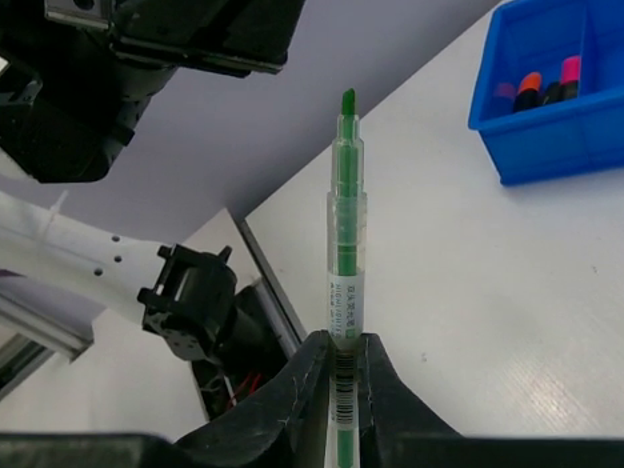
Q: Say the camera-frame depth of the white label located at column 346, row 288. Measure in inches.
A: about 5.3in
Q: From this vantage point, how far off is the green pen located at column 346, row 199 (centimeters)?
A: about 12.5cm
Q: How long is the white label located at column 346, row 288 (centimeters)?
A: about 1.7cm
